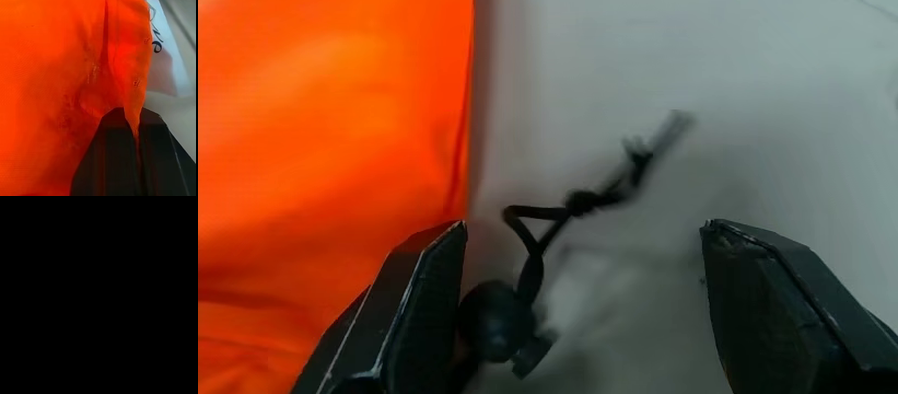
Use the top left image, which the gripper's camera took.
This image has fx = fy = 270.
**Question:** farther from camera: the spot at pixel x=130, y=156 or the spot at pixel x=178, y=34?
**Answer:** The spot at pixel x=178, y=34 is more distant.

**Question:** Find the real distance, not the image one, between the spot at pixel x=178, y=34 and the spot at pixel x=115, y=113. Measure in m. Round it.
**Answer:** About 0.11 m.

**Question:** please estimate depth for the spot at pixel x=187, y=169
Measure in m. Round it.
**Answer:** It's 0.06 m away.

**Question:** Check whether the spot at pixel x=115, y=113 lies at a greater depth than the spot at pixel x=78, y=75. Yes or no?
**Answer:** no

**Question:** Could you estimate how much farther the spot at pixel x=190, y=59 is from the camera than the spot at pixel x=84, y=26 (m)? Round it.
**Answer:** That's about 0.05 m.

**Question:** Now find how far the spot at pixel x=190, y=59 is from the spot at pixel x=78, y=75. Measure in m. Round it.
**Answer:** I'd say 0.09 m.

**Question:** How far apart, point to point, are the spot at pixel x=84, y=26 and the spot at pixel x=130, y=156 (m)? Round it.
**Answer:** Around 0.06 m.

